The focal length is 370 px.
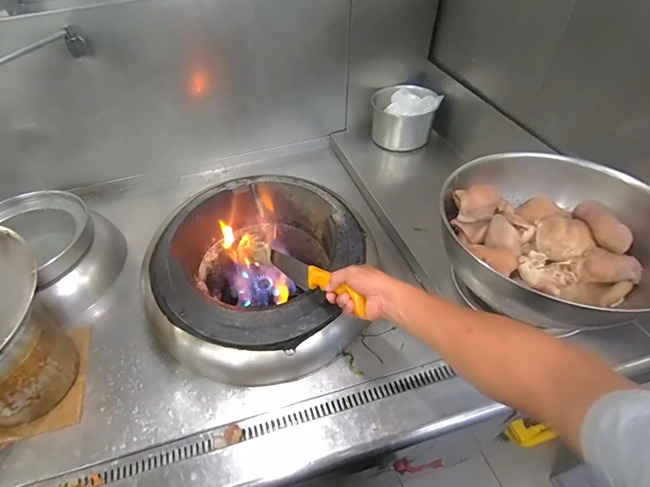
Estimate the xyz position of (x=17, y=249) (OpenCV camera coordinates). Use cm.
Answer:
(-56.0, 1.1, 61.5)

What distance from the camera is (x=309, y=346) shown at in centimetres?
76.8

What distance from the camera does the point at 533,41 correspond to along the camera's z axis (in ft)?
2.756

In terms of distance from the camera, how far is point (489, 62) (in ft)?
3.225

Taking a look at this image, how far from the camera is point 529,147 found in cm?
90.8

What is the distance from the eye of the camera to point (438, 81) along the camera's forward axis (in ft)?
3.806

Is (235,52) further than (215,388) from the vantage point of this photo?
Yes

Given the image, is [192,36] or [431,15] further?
[431,15]

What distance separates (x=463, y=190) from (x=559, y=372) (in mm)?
426

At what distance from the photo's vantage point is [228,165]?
1.198 metres

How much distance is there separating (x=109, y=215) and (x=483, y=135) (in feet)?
3.698

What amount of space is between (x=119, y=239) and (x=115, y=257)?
0.175ft

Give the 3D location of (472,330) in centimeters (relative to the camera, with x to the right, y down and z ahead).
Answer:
(17.1, 10.3, 45.0)

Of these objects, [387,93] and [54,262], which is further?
[387,93]

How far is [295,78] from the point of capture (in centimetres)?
111.3

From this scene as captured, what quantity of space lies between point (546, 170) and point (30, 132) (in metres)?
1.288

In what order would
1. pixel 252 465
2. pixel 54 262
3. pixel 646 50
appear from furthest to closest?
pixel 54 262, pixel 646 50, pixel 252 465

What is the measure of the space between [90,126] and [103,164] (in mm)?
118

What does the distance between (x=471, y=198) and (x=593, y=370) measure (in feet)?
1.357

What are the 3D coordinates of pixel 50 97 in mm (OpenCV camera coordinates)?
(-726, -386, 901)

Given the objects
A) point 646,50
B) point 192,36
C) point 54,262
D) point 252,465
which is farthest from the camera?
point 192,36

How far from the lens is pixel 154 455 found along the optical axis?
24.36 inches

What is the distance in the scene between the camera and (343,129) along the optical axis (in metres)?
1.233
